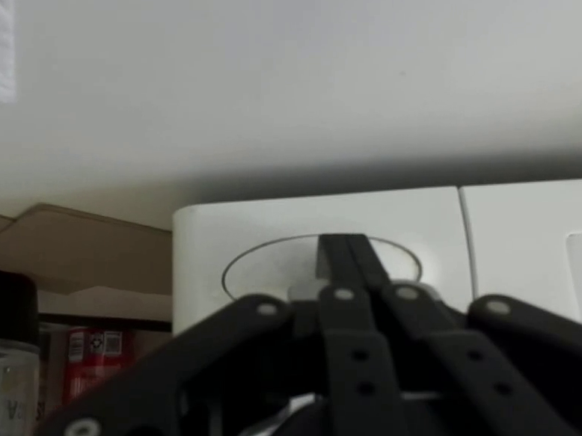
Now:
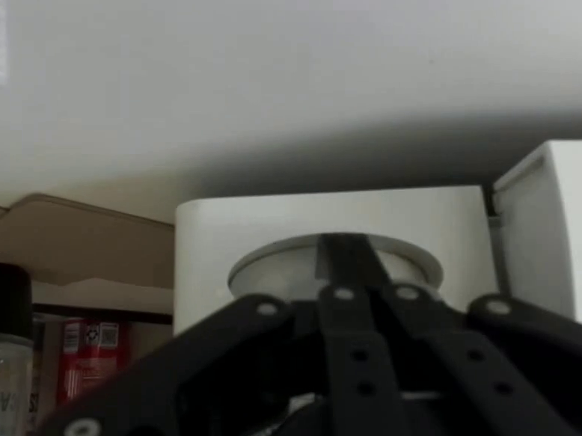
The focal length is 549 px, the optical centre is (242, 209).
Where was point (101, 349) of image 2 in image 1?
[105, 357]
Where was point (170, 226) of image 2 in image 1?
[167, 232]
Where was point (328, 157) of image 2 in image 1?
[314, 164]
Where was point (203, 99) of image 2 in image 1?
[194, 112]
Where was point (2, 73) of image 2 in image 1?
[11, 92]
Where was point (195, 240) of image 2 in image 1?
[191, 243]
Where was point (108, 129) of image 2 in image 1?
[108, 141]
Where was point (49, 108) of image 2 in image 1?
[54, 123]
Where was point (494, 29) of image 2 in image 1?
[456, 44]
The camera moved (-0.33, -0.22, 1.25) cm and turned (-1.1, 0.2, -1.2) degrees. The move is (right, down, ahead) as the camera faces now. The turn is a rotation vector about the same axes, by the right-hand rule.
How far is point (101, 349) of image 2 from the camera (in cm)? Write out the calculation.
Same point in image 1: (105, 357)
Lens distortion: small
With the camera's turn undone = (105, 357) rotated by (1.1, -0.2, 1.2) degrees = (101, 343)
Disparity in y = 343 - 349 = -6 px, too small to triangulate
Estimated depth ~ 48.2 cm
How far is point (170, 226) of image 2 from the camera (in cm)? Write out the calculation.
Same point in image 1: (167, 232)
Lens distortion: small
With the camera's turn undone = (167, 232) rotated by (1.1, -0.2, 1.2) degrees = (165, 220)
Disparity in y = 220 - 226 = -6 px, too small to triangulate
Estimated depth ~ 26.0 cm
